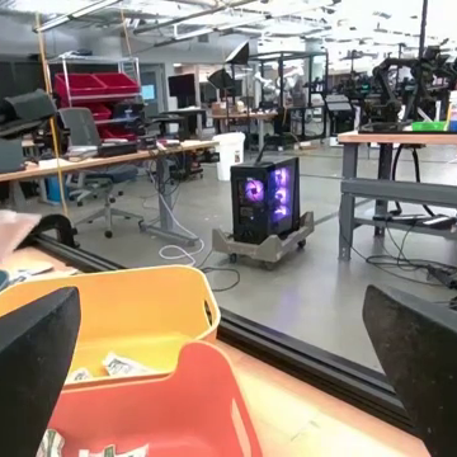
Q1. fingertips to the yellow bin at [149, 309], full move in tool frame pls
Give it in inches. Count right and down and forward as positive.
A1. [-1.8, 7.2, 11.5]

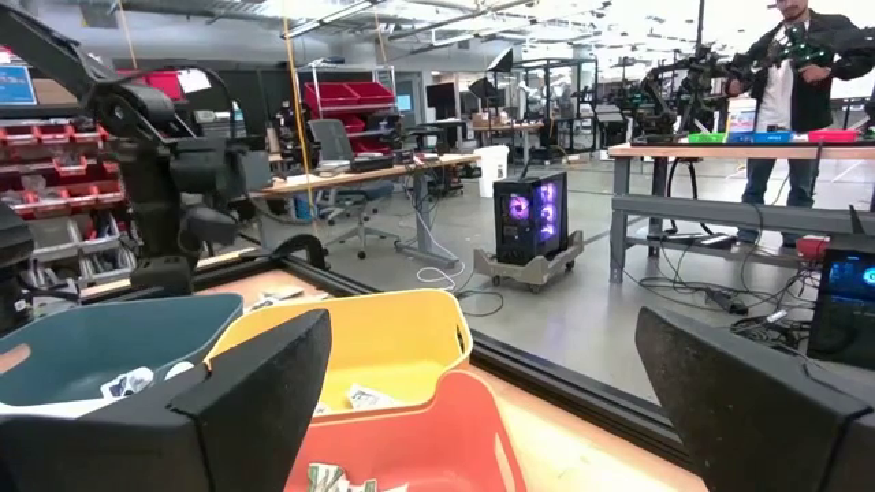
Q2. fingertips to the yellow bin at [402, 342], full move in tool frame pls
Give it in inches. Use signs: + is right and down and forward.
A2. [-1.9, 7.6, 11.4]

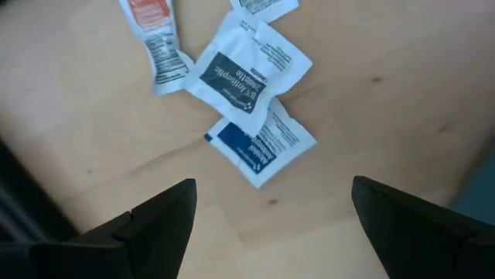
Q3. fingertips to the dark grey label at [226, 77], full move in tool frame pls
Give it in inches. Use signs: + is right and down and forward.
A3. [-0.9, -1.6, 1.9]

